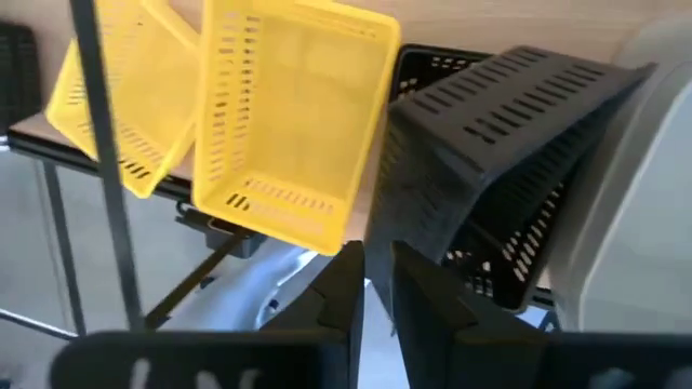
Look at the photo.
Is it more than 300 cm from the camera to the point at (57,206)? No.
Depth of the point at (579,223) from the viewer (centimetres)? About 20.3 cm from the camera.
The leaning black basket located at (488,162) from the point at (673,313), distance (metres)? 0.278 m or so.
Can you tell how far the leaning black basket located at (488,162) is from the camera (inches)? 4.3 in or so.
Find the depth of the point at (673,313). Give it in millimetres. Looks like 266 mm.
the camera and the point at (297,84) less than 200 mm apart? No.
